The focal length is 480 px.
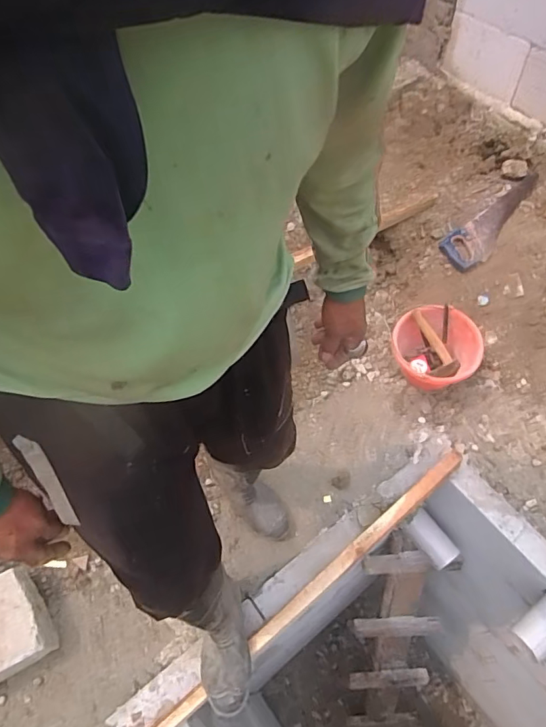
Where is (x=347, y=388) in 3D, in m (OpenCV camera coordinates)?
(0.224, 0.075, 1.405)

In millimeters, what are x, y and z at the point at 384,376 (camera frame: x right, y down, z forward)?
(336, 43, 1417)

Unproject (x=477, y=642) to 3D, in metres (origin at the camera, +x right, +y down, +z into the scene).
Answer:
(0.729, 0.996, 1.635)

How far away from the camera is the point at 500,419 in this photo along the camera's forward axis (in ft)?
4.359

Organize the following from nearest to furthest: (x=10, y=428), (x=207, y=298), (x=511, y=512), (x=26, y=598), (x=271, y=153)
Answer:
(x=271, y=153) < (x=207, y=298) < (x=10, y=428) < (x=26, y=598) < (x=511, y=512)

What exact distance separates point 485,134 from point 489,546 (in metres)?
1.340

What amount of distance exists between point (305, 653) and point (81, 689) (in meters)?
1.518

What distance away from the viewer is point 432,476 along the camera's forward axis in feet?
3.874

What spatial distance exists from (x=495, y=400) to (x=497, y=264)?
407 mm

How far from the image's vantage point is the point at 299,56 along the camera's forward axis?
0.239 metres

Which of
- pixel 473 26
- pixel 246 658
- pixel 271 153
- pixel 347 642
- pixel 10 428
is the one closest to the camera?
pixel 271 153

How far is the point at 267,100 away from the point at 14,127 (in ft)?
0.409

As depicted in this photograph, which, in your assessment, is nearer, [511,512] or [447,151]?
[511,512]

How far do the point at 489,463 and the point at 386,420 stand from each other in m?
0.294

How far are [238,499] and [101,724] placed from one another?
0.532 metres

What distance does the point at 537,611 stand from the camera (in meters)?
1.068

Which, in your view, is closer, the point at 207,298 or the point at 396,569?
the point at 207,298

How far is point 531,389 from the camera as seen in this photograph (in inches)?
52.48

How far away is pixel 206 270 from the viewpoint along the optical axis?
31.0 centimetres

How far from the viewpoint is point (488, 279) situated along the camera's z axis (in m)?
1.415

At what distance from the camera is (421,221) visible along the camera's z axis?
1.529m

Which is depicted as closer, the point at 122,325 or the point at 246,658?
the point at 122,325

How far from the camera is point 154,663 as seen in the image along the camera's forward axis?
1050mm
